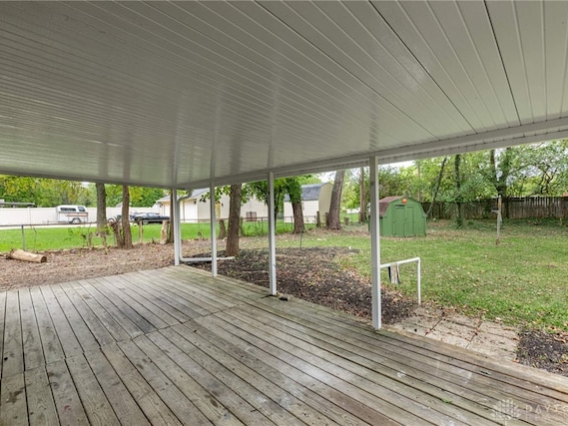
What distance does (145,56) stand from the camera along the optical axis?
1279 mm

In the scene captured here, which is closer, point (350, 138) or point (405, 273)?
point (350, 138)

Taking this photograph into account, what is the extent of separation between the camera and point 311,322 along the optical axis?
330cm

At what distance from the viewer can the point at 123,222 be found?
8.91 metres

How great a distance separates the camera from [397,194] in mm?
18201

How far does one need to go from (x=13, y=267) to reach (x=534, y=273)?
439 inches

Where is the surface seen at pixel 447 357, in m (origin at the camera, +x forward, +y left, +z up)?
(2.42, -1.45, -1.28)

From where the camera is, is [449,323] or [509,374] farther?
[449,323]

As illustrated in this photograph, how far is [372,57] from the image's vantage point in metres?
1.32

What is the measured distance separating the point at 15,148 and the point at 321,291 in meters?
4.48

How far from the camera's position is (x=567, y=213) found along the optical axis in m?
10.4

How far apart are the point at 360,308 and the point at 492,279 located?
2815 millimetres

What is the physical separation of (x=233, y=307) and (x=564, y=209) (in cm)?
1323

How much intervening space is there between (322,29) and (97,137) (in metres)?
2.50

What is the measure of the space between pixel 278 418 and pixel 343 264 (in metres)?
4.88

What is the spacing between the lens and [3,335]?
120 inches

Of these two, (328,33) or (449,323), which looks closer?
(328,33)

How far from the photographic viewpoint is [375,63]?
137 cm

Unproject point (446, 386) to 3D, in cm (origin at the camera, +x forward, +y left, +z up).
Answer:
(202, -120, -129)

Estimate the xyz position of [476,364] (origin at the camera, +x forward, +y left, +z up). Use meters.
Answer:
(2.29, -1.62, -1.27)

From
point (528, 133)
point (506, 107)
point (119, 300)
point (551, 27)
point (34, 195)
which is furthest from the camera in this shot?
point (34, 195)

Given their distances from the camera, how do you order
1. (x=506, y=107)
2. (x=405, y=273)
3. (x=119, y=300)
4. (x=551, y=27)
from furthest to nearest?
1. (x=405, y=273)
2. (x=119, y=300)
3. (x=506, y=107)
4. (x=551, y=27)

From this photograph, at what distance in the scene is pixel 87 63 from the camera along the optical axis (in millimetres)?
1335
